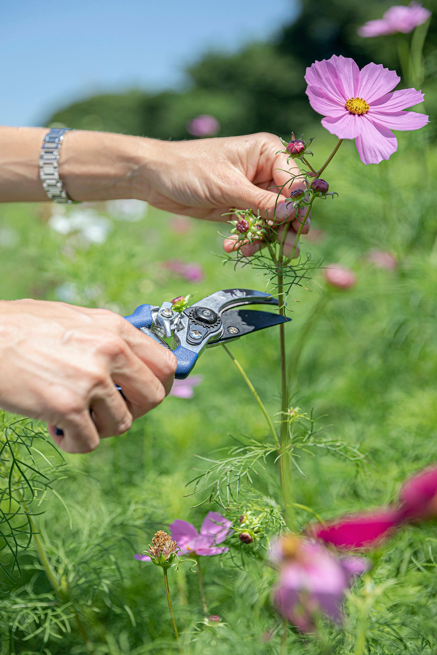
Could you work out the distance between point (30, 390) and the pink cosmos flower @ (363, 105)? 25.9 cm
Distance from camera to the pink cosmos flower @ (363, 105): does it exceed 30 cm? yes
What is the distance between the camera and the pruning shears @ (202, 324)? 44.9 cm
